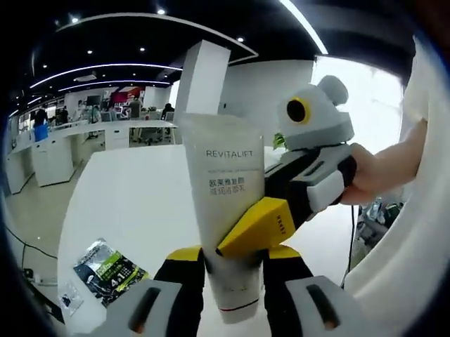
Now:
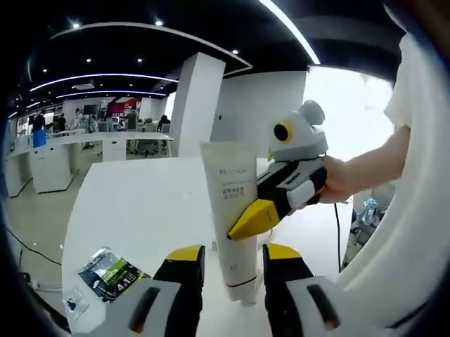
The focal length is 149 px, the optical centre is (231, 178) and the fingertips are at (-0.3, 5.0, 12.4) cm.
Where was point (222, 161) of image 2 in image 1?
[217, 140]
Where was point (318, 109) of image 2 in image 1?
[340, 85]
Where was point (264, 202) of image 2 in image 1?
[274, 201]
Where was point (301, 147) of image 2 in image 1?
[322, 129]
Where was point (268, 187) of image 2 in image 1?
[279, 181]
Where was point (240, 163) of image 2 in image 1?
[239, 143]
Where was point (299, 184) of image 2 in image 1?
[324, 176]
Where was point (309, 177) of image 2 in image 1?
[337, 166]
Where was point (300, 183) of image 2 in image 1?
[325, 175]
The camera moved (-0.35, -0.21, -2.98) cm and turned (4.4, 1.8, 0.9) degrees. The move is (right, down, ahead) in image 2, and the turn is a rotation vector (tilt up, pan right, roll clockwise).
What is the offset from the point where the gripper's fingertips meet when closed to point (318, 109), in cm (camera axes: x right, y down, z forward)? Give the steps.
In image 1: (340, 85)
Lens distortion: too large to triangulate
Depth by eye ~ 15.2 cm
Right of the camera ~ 11.1 cm
Down from the camera ~ -8.9 cm
Offset = (right, down, depth) - fingertips = (11.1, -8.9, 15.2) - (-0.3, 5.0, 12.4) = (11.4, -13.9, 2.8) cm
Between the fingers? no
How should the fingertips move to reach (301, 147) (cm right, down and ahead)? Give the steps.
In image 1: (322, 129)
Lens distortion: large, but it mostly cancels out here
With the camera's turn undone = (322, 129) rotated by (-4.4, -1.8, -0.9) degrees = (313, 141)
Disparity in x = 313 - 301 = 12 px
Pixels from centre = 313 - 231 = 82 px
Depth = (focal length * move right - pixels from centre * move ahead) / disparity = (149 * (-0.35) - 82 * (-2.98)) / 12 = (-52.15 - (-244.36)) / 12 = 192.21 / 12 = 16.0 cm
Right of the camera ~ 8.3 cm
Down from the camera ~ -3.7 cm
Offset = (right, down, depth) - fingertips = (8.3, -3.7, 16.0) - (-0.3, 5.0, 12.4) = (8.6, -8.7, 3.6) cm
Between the fingers? no
